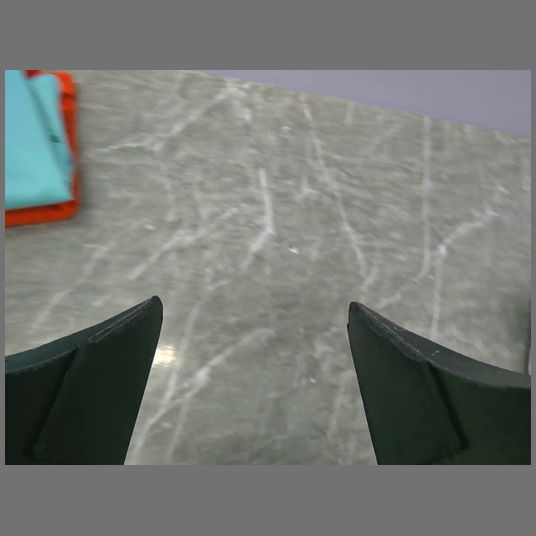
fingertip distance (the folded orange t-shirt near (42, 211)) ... 0.31 m
